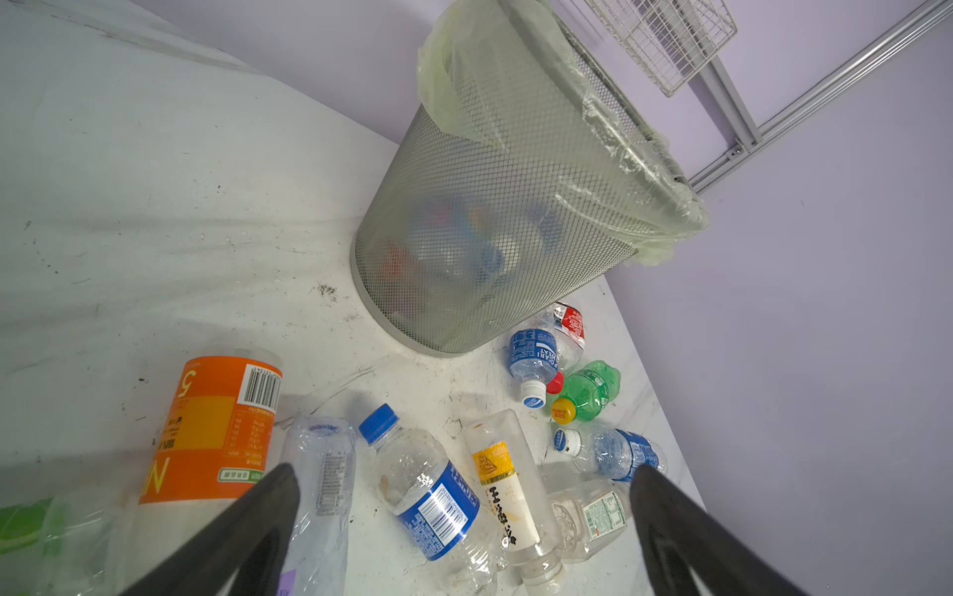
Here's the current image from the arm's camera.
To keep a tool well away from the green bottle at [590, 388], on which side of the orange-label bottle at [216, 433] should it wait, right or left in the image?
left
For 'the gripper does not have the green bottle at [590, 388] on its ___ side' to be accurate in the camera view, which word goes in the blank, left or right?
left
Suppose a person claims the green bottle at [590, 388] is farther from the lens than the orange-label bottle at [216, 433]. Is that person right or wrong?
right
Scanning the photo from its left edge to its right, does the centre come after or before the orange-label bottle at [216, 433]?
after
